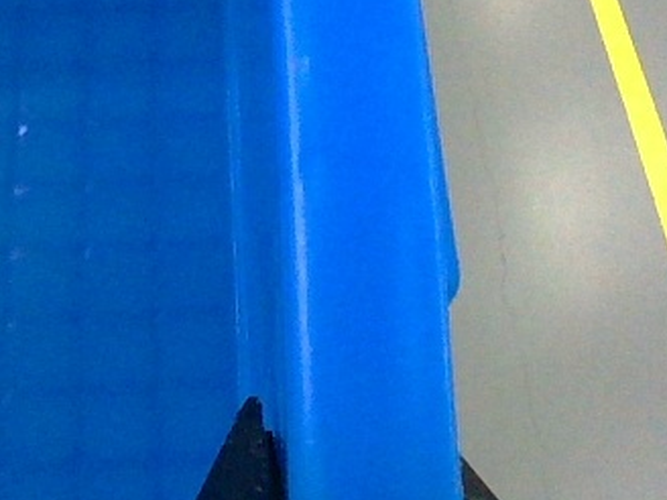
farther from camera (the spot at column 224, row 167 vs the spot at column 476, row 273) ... spot at column 476, row 273
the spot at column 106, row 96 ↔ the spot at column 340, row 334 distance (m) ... 0.195
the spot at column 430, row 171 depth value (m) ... 0.081
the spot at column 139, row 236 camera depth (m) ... 0.242
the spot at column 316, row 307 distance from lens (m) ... 0.078
